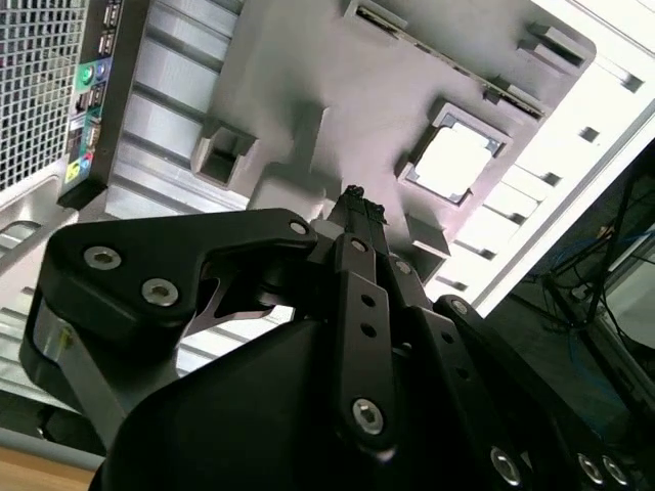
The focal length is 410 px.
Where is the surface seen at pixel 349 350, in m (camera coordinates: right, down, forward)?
(0.004, 0.020, 0.075)

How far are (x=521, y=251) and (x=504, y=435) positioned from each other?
31.2cm

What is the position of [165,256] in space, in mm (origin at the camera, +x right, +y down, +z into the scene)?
(-32, 3, 81)

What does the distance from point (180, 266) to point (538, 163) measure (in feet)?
0.999

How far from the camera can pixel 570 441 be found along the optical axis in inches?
3.17

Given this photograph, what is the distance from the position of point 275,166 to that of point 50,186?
17.9 centimetres

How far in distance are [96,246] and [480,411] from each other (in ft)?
0.255

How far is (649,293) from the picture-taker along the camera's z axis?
3.968ft

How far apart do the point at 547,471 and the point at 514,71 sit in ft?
0.856

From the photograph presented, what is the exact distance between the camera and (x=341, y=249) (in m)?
0.114

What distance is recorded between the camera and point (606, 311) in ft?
3.565

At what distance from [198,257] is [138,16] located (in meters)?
0.237

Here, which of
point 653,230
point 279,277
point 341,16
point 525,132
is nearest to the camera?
point 279,277

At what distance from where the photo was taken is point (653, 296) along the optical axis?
1214 mm

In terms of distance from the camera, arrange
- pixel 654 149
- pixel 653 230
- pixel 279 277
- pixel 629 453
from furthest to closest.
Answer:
pixel 629 453
pixel 654 149
pixel 653 230
pixel 279 277

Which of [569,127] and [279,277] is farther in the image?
[569,127]

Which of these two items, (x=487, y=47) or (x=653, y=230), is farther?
(x=653, y=230)

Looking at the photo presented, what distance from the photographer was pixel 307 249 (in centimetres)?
11.4

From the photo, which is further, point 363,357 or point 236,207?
point 236,207

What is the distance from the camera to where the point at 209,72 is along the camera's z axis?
282 millimetres

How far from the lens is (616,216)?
1141mm

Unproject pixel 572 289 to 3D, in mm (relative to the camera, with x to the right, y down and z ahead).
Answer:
(797, 150, 1301)

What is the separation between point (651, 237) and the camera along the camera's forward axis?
1107mm
